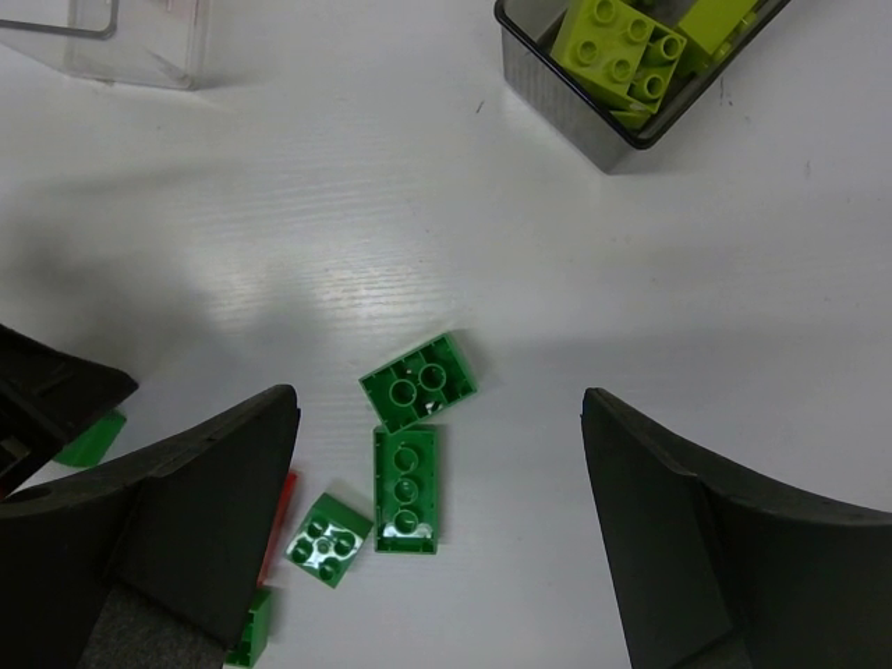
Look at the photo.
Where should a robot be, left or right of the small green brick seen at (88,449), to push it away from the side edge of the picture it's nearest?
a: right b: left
b
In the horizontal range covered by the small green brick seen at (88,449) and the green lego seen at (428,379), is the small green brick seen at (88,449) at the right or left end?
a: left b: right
a
